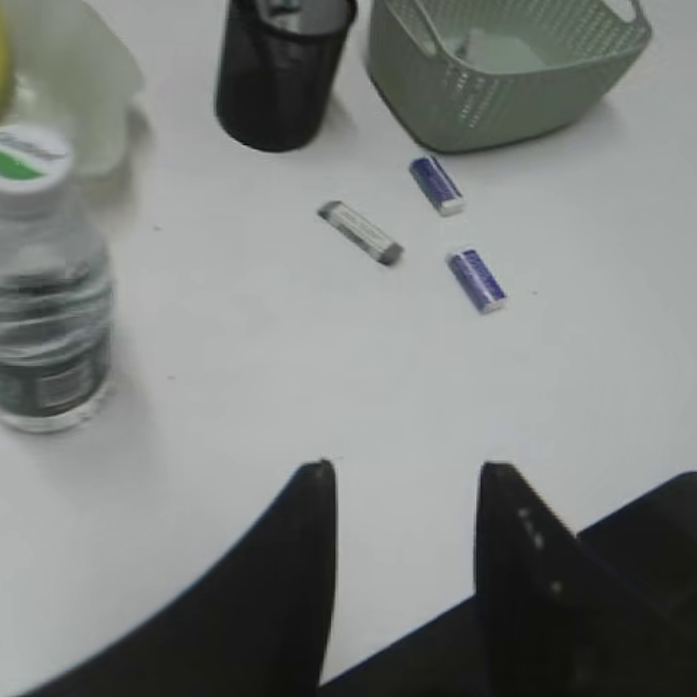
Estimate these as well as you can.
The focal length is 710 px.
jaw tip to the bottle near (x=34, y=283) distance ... 0.19 m.
